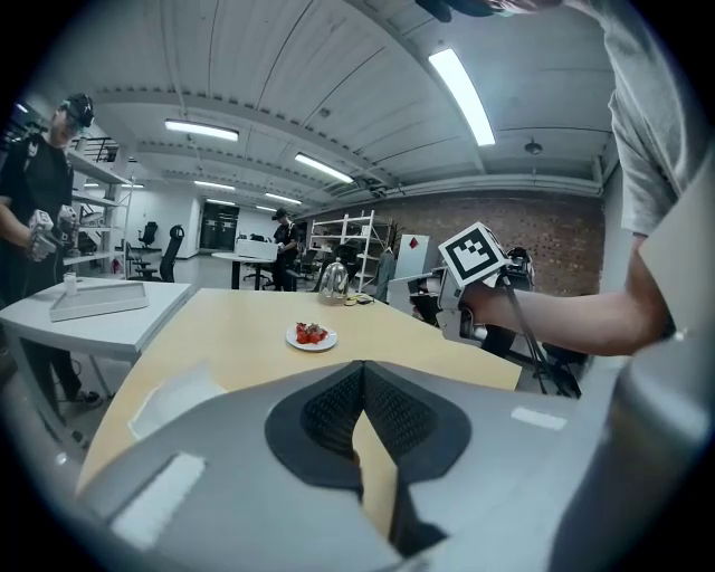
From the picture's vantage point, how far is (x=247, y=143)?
2.300 m

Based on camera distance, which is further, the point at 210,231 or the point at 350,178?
the point at 210,231

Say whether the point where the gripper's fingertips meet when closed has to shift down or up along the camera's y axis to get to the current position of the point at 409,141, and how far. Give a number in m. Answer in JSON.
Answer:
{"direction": "up", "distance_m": 2.176}

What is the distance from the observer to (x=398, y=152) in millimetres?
2394

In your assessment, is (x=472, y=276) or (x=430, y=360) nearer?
(x=472, y=276)

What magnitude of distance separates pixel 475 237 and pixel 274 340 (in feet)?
1.671

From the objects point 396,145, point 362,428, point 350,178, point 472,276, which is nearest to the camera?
point 472,276

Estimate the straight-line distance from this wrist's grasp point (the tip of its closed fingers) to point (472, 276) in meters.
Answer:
0.164

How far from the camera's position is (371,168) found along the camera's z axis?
9.353 ft

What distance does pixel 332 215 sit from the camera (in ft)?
17.248

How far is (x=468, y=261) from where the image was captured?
193 millimetres

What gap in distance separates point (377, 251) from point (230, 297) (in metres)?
3.607

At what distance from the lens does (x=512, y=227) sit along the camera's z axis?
2.007 m

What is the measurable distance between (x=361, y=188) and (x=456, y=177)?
2.024 m

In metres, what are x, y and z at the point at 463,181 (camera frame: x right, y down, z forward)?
(1.630, -1.608, 2.219)

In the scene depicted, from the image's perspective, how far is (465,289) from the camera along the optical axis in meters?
0.205

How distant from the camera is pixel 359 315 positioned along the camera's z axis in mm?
755

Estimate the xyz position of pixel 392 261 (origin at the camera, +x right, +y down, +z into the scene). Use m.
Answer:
(0.593, -0.375, 3.089)

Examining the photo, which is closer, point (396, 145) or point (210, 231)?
point (396, 145)

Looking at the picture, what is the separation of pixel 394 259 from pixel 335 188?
256.5 cm

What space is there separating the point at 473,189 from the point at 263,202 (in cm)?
586.3

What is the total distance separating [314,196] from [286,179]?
4.367ft

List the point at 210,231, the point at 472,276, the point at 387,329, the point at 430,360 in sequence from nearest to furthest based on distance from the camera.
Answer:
the point at 472,276 < the point at 430,360 < the point at 387,329 < the point at 210,231

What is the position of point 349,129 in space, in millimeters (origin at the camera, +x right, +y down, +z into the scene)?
(-172, -2252, 1972)

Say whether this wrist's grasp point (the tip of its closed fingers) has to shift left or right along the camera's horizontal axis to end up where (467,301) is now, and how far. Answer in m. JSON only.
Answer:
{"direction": "right", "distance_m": 0.144}

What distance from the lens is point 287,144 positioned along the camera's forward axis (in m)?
2.452

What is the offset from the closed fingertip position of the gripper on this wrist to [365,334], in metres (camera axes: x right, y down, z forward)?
(0.010, 0.132, 0.468)
